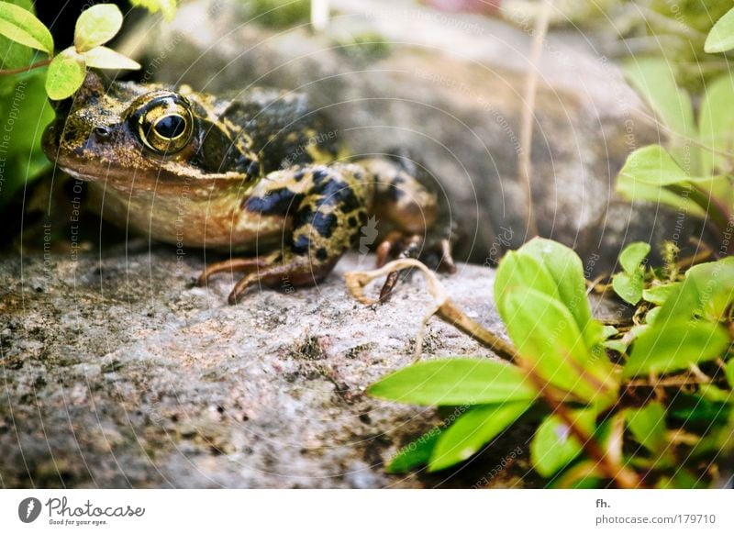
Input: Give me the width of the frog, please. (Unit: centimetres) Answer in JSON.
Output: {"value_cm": 3.2}
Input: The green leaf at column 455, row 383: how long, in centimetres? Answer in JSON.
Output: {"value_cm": 1.9}
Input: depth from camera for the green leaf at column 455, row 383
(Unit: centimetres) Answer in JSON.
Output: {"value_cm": 9.5}
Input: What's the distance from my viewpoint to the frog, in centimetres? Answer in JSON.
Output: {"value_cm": 12.0}
